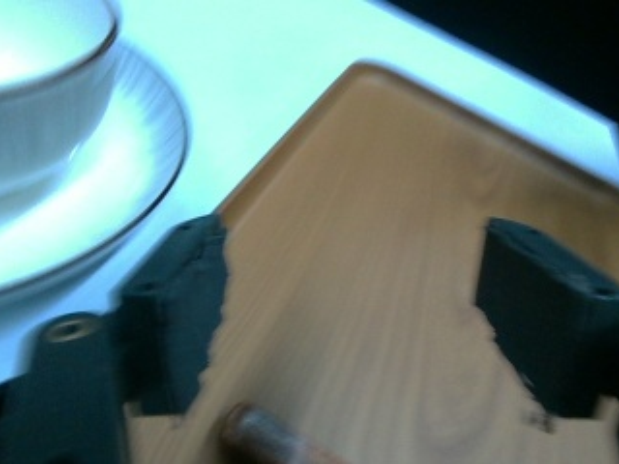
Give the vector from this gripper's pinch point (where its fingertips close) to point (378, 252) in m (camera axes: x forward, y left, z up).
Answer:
(0.097, -0.024, -0.003)

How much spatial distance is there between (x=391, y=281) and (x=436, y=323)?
0.028m

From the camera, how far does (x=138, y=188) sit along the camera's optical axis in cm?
17.1

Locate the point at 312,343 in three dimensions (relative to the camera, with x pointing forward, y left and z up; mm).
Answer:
(165, -1, -44)

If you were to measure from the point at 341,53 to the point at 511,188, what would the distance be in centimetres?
18.5

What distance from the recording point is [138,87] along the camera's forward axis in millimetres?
201

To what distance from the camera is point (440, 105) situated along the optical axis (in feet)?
1.123

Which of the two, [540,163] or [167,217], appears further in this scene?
[540,163]

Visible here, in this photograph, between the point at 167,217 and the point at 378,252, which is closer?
the point at 167,217

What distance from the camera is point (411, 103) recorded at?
33.7 centimetres

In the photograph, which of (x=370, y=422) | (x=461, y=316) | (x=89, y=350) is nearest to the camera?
(x=89, y=350)

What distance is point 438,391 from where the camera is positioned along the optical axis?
168 millimetres

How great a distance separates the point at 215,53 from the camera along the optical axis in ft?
0.971

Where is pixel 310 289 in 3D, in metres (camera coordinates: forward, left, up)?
(0.182, 0.000, -0.025)

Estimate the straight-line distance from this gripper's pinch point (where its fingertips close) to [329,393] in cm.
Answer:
6.5

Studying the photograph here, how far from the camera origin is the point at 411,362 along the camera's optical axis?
0.569 feet

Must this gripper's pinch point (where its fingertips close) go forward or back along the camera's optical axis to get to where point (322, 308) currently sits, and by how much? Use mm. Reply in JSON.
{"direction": "forward", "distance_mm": 64}

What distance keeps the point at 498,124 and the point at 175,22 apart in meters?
0.263

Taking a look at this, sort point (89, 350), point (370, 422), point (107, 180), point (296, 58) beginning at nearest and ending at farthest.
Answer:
point (89, 350)
point (370, 422)
point (107, 180)
point (296, 58)

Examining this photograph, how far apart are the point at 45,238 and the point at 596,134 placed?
50.8 cm

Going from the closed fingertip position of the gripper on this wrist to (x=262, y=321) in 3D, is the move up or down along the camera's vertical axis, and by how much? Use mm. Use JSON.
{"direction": "down", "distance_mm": 28}

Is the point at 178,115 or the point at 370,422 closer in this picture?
the point at 370,422

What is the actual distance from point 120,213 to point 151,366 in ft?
0.347

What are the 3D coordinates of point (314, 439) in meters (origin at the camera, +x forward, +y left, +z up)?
(0.141, -0.002, -0.070)

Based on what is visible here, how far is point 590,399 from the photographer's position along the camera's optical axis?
0.072 meters

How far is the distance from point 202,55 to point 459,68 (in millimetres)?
278

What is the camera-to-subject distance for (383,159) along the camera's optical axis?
0.884 feet
